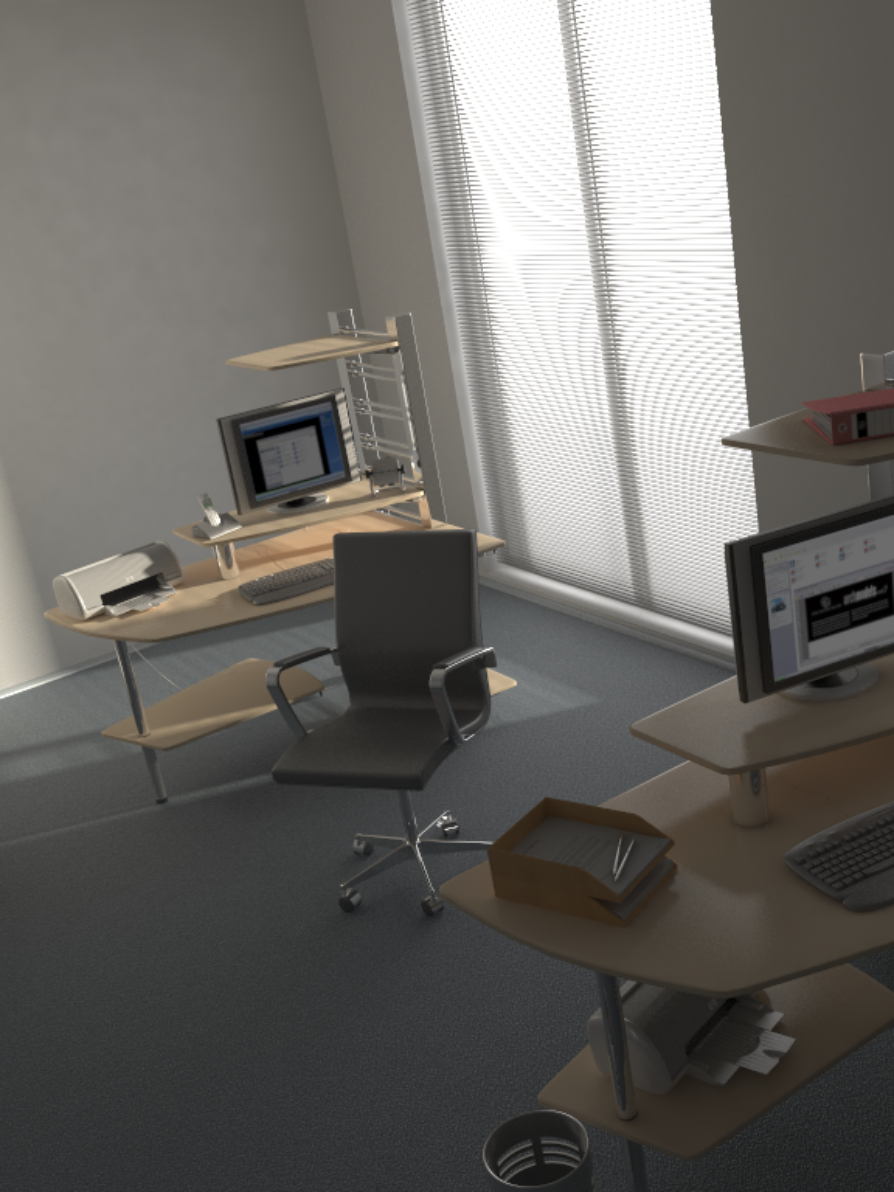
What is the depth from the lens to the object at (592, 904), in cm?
283.7
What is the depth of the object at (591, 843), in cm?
281.8
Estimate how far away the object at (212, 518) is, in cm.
520.0
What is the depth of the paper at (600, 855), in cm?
282.3
